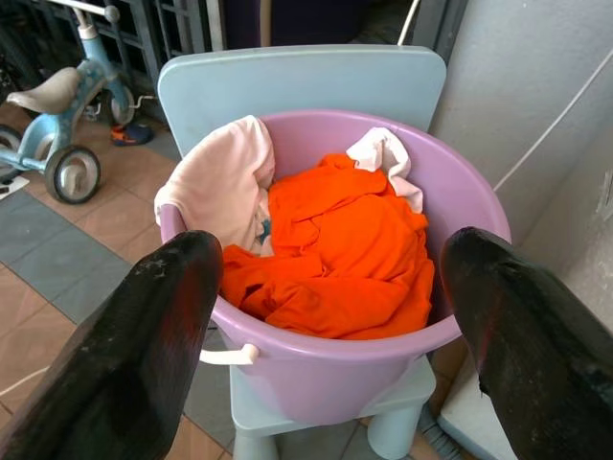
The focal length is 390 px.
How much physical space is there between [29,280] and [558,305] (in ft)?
3.968

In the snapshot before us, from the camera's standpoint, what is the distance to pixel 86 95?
121.9 cm

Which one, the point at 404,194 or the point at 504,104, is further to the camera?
the point at 504,104

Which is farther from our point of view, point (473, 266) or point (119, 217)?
point (119, 217)

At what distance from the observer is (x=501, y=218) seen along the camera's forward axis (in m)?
0.374

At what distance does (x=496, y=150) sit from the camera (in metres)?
0.929

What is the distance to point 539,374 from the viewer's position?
0.063m

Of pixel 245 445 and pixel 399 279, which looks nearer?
pixel 399 279

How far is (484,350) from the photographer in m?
0.080

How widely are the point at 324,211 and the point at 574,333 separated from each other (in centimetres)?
39.8

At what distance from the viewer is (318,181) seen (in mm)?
500

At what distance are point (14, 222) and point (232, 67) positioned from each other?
100.4cm

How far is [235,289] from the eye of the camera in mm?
369

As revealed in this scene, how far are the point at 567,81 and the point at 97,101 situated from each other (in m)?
1.411

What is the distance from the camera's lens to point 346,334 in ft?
1.155

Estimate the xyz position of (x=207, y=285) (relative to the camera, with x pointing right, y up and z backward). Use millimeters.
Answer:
(-25, -13, -94)

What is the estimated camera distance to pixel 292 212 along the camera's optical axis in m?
0.464

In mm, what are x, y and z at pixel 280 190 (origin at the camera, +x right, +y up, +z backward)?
(-39, 53, -498)

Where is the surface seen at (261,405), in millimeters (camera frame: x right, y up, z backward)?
(-70, -246, -544)

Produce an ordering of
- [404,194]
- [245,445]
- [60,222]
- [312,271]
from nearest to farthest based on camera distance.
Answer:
[312,271] < [404,194] < [245,445] < [60,222]

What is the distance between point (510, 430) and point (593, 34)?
2.944ft

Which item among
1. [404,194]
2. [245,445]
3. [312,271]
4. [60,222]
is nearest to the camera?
[312,271]
